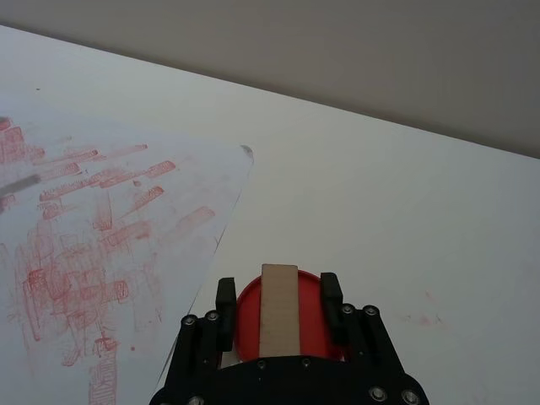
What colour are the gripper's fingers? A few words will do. Black
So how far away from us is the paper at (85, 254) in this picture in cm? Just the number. 20.9
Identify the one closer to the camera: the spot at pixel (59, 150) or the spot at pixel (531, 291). spot at pixel (531, 291)
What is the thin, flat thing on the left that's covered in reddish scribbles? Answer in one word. Paper
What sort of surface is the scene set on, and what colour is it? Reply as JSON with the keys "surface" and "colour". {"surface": "flat tabletop", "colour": "white"}
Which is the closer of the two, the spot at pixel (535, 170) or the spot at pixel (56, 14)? spot at pixel (535, 170)
